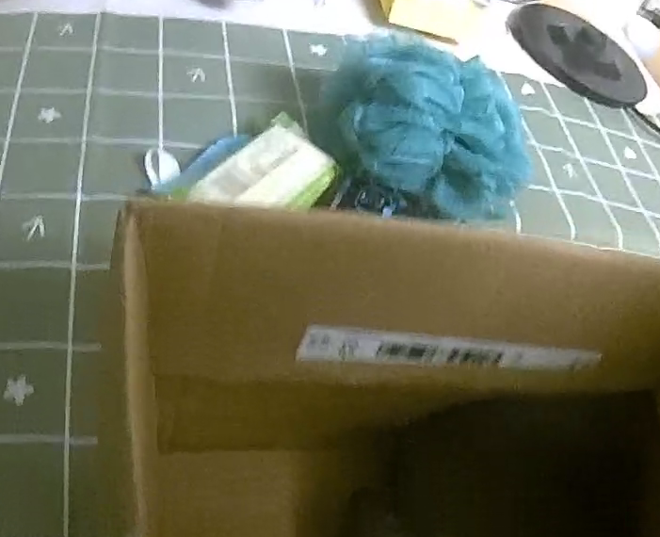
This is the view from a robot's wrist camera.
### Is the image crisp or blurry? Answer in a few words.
Somewhat blurry and soft

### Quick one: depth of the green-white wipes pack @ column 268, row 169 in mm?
381mm.

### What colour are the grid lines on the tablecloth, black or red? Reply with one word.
White

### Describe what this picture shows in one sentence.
An open cardboard box with a barcode label inside sits on a green gridded cloth, with a teal mesh bath pouf, a green and white pack and other items behind it.

